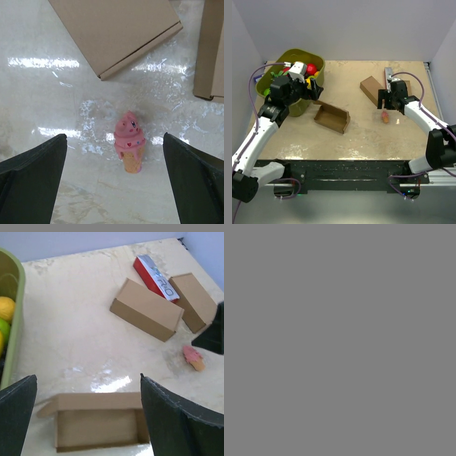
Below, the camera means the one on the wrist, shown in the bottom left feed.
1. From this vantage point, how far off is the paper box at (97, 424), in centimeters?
39.8
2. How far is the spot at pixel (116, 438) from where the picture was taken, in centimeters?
39.7
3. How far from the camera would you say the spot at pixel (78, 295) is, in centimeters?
53.5
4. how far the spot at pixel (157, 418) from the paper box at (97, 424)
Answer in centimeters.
32.3
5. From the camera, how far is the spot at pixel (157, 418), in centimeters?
10.7
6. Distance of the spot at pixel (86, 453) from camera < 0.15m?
No.
